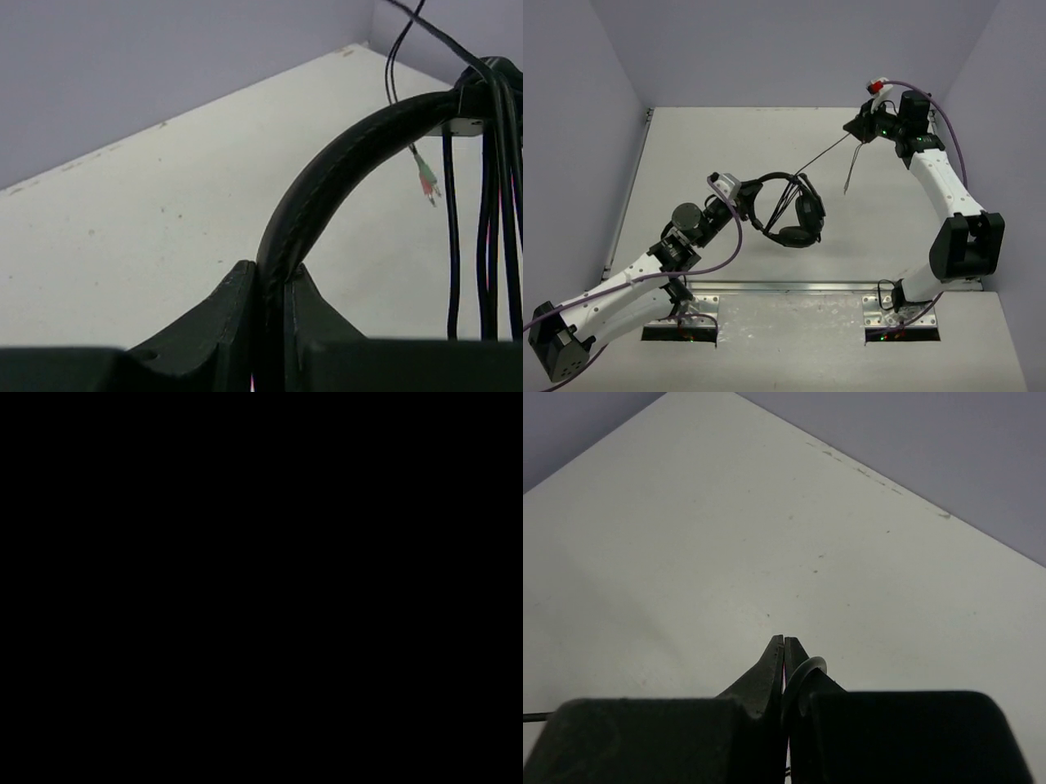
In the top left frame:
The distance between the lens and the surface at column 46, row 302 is 480 mm.
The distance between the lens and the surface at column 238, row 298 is 108 mm.
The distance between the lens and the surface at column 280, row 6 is 767 mm.
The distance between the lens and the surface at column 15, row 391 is 33 mm.
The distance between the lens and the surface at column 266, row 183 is 608 mm.
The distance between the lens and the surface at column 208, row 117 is 736 mm.
